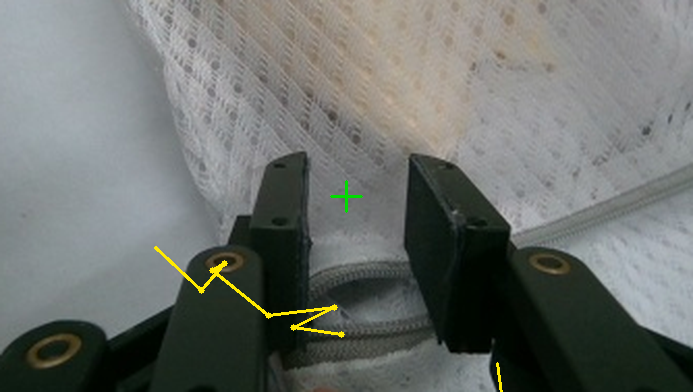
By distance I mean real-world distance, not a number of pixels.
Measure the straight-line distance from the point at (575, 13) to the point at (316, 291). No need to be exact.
The Euclidean distance from the point at (575, 13) to the point at (316, 291) measures 131 millimeters.
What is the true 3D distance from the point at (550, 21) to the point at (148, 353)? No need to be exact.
Between the point at (550, 21) and the point at (148, 353), the distance is 152 millimeters.
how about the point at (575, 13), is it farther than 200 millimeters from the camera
no
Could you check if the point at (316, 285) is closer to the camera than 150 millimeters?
yes
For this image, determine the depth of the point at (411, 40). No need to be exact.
Measured from the camera, the point at (411, 40) is 129 millimeters away.
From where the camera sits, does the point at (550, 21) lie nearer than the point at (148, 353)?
no
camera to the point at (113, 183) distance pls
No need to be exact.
In camera coordinates, the point at (113, 183) has a depth of 111 millimeters.
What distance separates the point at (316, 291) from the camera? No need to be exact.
From where the picture was taken, the point at (316, 291) is about 91 millimeters away.
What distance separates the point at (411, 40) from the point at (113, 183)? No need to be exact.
Straight-line distance, the point at (411, 40) to the point at (113, 183): 90 millimeters.
